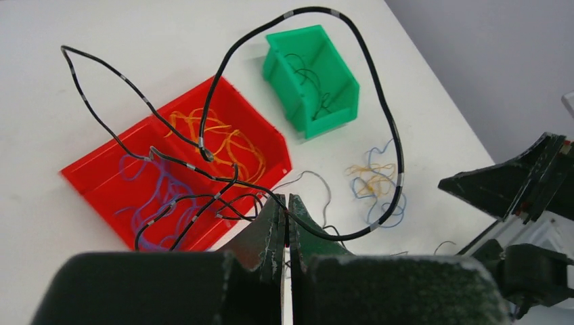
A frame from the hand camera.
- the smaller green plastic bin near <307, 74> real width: 131 millimeters
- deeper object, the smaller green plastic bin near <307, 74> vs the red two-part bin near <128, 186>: the smaller green plastic bin
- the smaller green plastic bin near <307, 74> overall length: 189 millimeters
